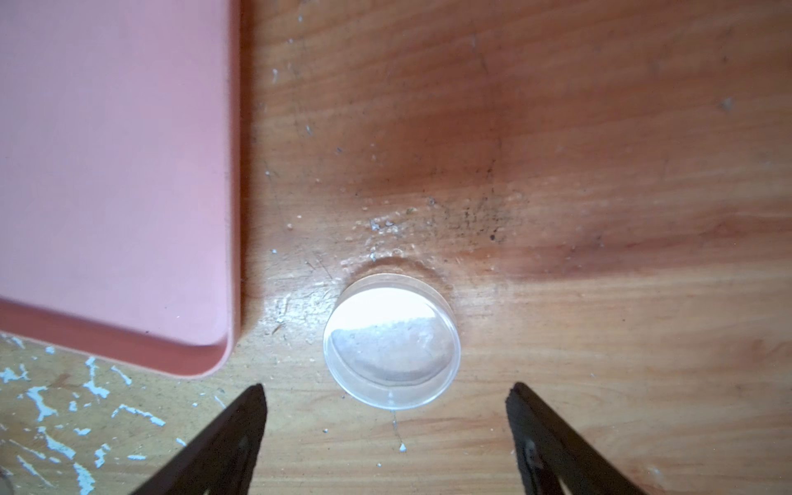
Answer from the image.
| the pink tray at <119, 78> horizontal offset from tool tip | 10.9 cm left |
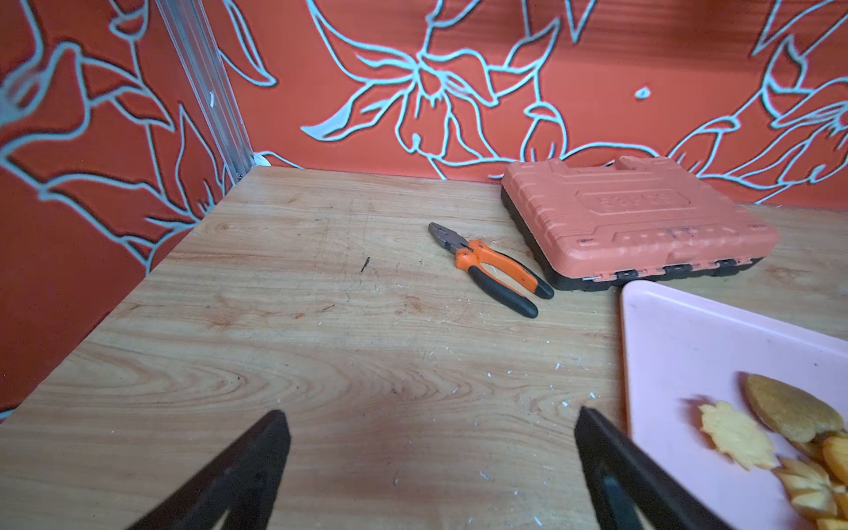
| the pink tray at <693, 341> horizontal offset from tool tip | 25.7 cm right |
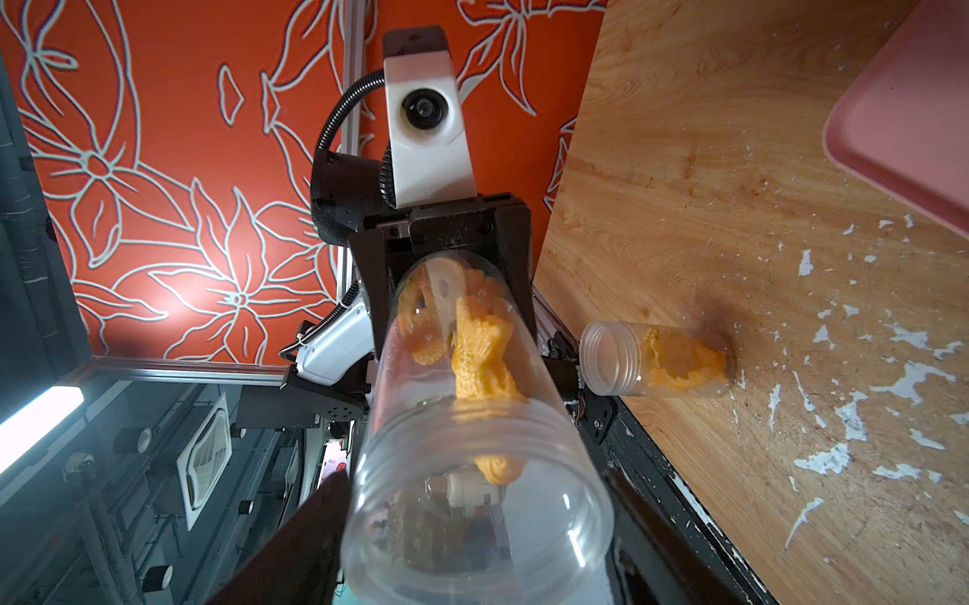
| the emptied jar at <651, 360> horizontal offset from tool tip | 15.6 cm right |
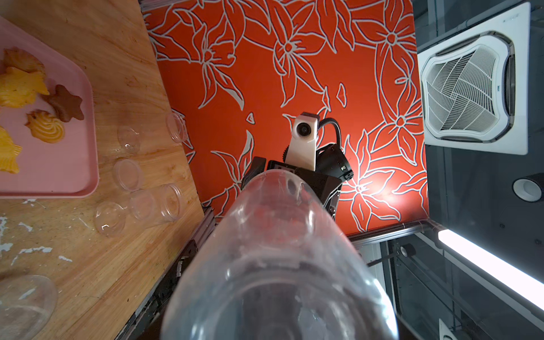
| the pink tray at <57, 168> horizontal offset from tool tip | 31.6 cm left |
